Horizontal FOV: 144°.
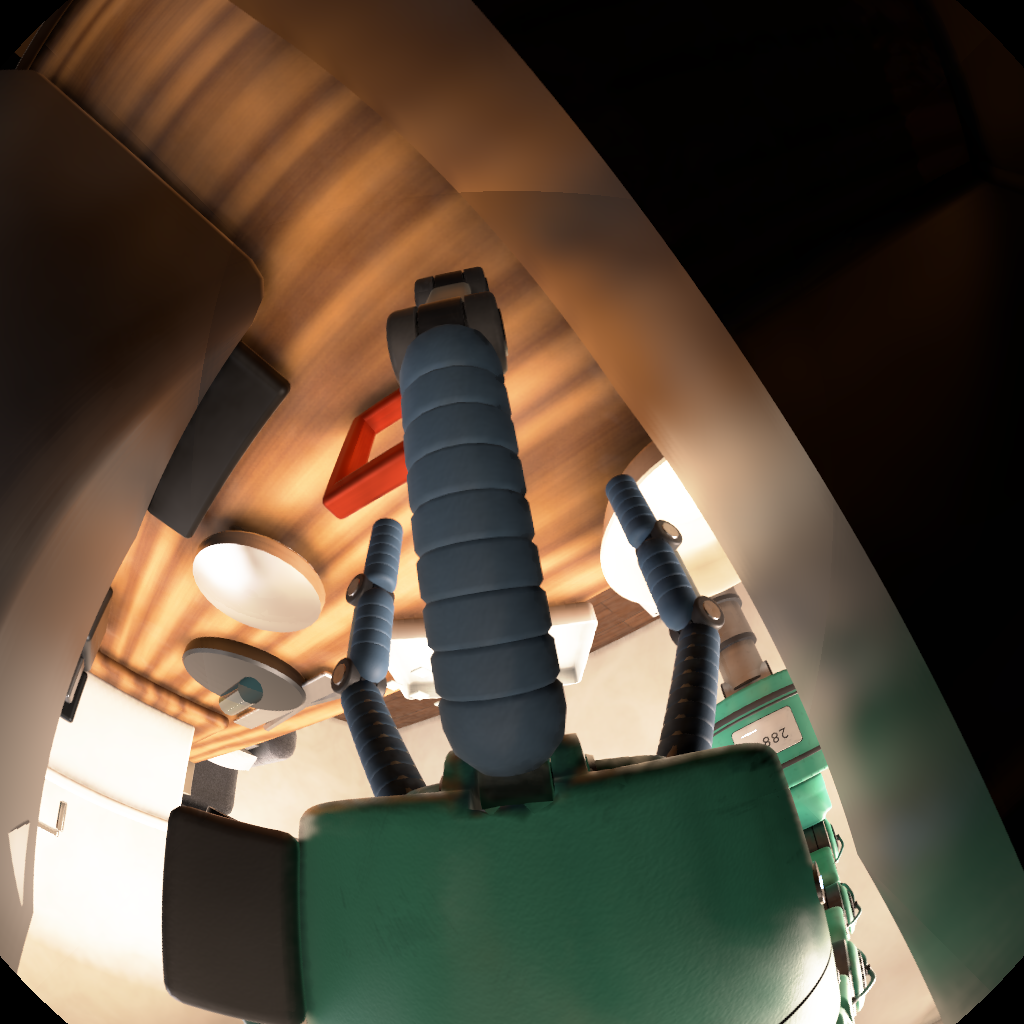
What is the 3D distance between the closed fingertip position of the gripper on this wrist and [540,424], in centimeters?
9.6

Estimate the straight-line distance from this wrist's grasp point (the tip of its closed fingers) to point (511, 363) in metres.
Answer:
0.084

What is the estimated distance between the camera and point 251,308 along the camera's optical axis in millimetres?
151

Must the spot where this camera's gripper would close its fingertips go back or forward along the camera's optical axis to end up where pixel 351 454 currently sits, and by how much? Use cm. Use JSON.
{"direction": "forward", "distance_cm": 2.9}

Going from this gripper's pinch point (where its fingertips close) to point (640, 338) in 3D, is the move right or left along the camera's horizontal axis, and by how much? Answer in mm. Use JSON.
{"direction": "right", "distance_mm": 22}

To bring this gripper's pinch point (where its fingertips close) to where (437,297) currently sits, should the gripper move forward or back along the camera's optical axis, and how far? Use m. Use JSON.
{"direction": "back", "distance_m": 0.098}

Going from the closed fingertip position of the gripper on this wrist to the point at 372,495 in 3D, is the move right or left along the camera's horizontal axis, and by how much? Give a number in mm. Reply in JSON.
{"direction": "left", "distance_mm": 54}

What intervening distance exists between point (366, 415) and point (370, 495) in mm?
76

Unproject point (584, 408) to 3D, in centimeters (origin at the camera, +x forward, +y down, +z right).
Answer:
(25.6, -6.7, 4.7)

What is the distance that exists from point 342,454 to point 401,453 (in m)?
0.057

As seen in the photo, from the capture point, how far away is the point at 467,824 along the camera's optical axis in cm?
3.5

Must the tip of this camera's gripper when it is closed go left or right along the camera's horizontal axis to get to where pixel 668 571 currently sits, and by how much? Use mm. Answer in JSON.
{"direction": "right", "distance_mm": 69}

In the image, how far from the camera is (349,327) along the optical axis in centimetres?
20.1

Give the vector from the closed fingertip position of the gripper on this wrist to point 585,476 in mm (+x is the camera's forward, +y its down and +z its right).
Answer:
(120, 0, 62)

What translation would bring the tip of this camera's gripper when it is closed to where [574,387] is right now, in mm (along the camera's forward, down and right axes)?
(71, -52, 48)

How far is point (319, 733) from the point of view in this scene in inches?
97.20

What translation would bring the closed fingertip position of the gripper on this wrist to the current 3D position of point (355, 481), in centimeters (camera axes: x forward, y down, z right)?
(0.0, 1.2, -6.1)

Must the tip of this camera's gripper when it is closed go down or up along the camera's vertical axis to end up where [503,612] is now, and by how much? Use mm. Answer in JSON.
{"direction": "down", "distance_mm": 37}

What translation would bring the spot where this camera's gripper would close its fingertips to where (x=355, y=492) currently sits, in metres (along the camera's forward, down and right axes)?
(0.002, 0.017, -0.062)
